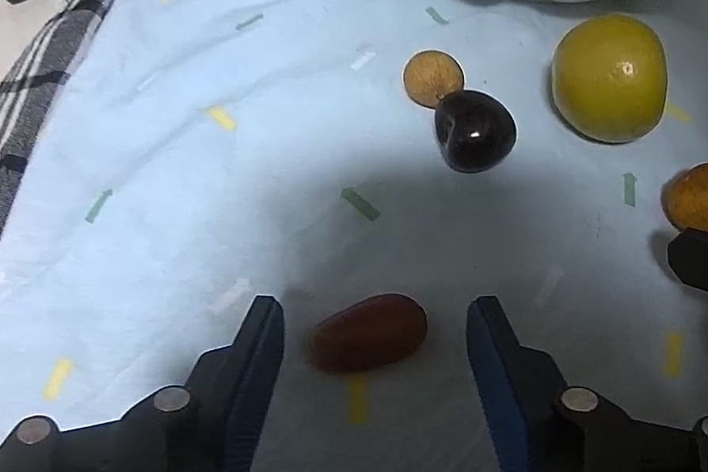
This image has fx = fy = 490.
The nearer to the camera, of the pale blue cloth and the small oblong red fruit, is the small oblong red fruit.
